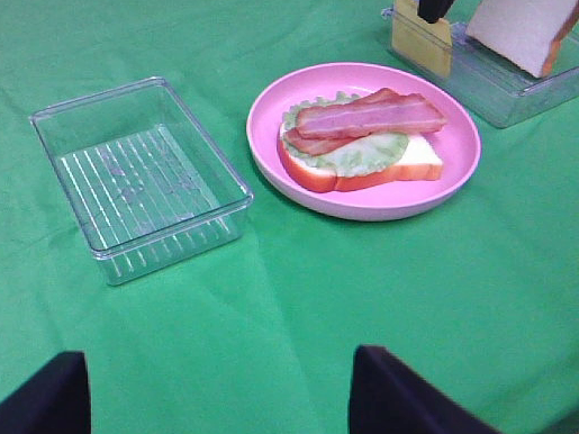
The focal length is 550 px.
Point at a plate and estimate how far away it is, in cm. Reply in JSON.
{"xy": [458, 143], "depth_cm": 51.8}
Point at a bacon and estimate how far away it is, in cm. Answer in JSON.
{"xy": [410, 114], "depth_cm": 52.1}
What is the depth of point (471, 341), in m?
0.404
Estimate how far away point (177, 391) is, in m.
0.380
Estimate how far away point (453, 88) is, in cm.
59.4
